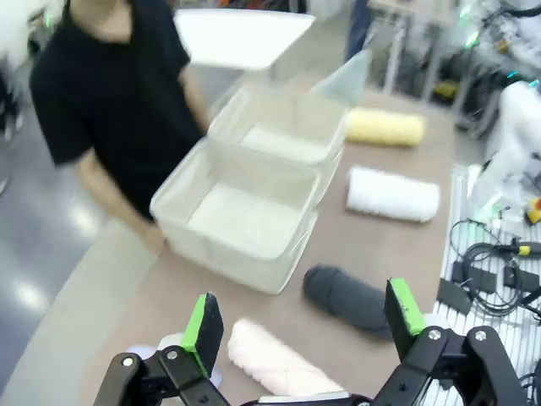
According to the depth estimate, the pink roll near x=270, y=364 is 1.5 ft from the camera.
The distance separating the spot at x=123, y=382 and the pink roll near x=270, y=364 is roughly 1.4 ft.
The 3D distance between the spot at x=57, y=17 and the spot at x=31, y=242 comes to 11.8 ft.
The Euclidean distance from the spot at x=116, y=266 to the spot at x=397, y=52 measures 7.8 ft.
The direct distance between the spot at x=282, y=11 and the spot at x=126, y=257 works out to 11.2 ft.
